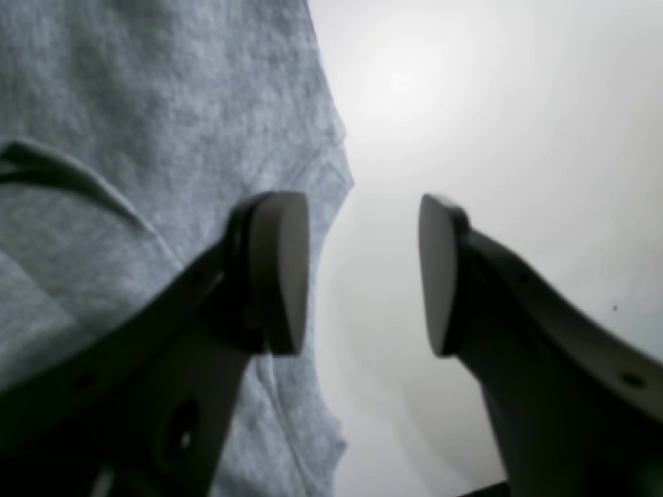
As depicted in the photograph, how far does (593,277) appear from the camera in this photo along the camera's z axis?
30.7 cm

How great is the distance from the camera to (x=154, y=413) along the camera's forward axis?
0.065 metres

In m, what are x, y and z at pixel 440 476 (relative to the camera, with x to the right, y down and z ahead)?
(0.076, 0.157, 0.253)

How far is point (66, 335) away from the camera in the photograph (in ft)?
0.528

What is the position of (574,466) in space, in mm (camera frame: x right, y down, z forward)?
(38, 34, 56)

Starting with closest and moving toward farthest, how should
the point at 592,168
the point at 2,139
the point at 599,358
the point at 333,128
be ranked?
the point at 599,358
the point at 2,139
the point at 333,128
the point at 592,168

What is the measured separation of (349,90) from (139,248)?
0.432 ft

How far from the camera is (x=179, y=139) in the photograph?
0.174 meters

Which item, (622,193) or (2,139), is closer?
(2,139)

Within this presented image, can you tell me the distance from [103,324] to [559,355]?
0.562 feet

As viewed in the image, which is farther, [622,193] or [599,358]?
[622,193]

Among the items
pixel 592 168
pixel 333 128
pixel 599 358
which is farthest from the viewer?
pixel 592 168

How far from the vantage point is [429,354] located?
0.244m

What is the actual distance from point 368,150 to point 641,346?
13.38 inches

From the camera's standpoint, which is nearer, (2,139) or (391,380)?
(2,139)

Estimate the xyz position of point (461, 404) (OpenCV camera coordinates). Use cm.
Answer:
(9.1, 10.9, 25.8)

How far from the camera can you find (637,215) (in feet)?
1.068

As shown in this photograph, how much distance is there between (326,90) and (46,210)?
136 mm

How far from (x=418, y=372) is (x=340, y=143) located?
151 mm

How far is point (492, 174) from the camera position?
256 millimetres

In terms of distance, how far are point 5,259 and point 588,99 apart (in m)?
0.380

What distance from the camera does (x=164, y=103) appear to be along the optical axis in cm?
17.0

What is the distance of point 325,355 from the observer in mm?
213
